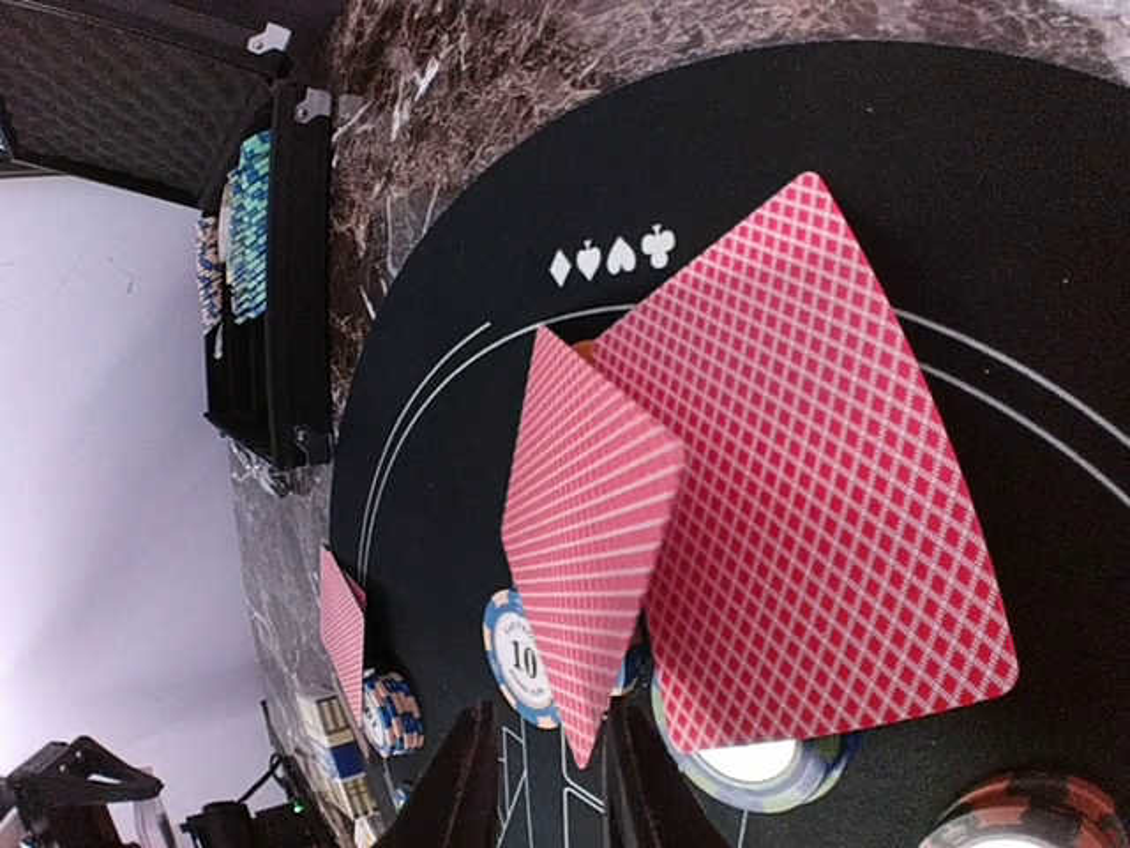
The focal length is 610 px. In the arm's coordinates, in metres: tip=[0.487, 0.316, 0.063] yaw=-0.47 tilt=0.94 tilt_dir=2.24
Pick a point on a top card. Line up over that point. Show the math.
Top card: at (825, 596)
Spot straight below the gripper: (709, 653)
Gap right in the picture: about 0.033 m
Gap up in the picture: about 0.027 m
Picture right, in the arm's axes = (cos(yaw), sin(yaw)) = (cos(-0.47), sin(-0.47)) = (0.892, -0.453)
Picture up, in the arm's axes = (-sin(yaw), cos(yaw)) = (0.453, 0.892)
Move = gap right * picture right + gap up * picture up = 0.033 * (0.892, -0.453) + 0.027 * (0.453, 0.892) = (0.042, 0.009) m
Goal = tip + move = (0.487, 0.316) + (0.042, 0.009) = (0.529, 0.325) m
Length of the move = sqrt(0.042^2 + 0.009^2) = 0.043 m
Lined up already (within 0.02 m)? 0.043 >= 0.02, so no
